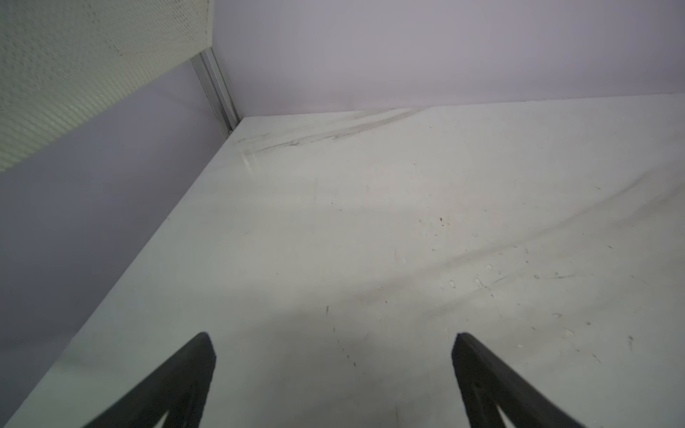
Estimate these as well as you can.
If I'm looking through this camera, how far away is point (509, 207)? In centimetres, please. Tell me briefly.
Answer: The depth is 22.6 cm.
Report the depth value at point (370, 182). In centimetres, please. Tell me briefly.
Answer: Depth: 27.5 cm.
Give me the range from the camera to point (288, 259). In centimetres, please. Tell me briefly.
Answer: That's 22.0 cm.
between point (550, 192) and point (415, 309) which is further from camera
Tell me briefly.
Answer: Point (550, 192) is further.
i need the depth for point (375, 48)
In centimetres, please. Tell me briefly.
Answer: I'd say 36.4 cm.
